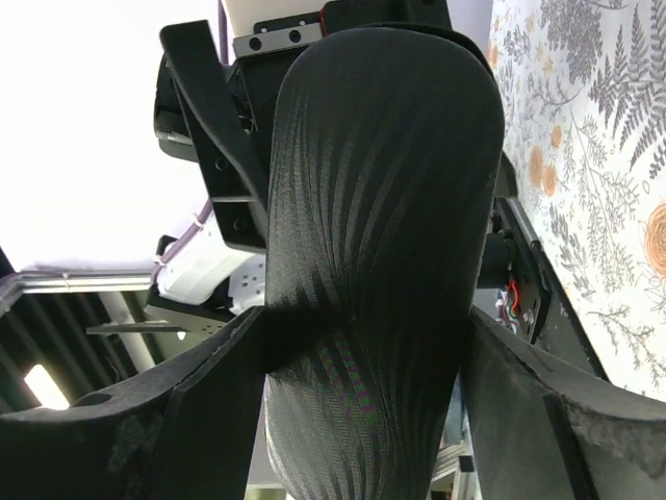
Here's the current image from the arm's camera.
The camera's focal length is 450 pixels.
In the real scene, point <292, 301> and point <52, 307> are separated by 3.688 m, point to point.
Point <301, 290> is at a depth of 0.122 m.
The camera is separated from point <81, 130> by 0.793 m.
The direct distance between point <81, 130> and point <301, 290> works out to 0.818 m.
